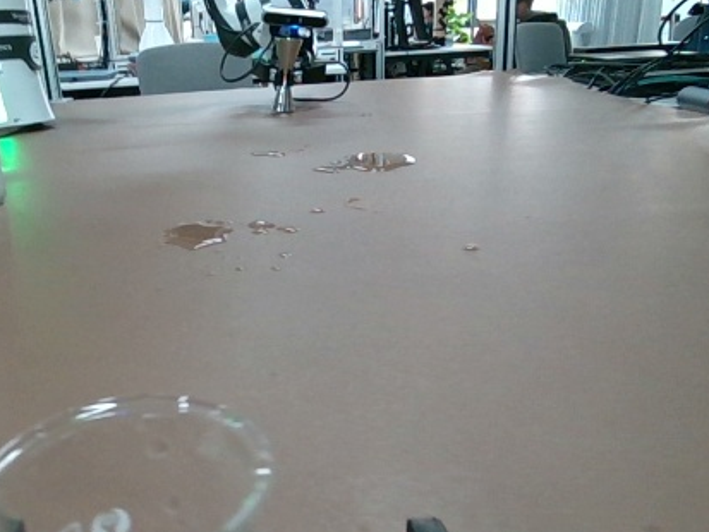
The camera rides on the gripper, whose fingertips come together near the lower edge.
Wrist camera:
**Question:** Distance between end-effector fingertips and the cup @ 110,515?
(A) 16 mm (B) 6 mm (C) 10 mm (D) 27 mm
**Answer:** D

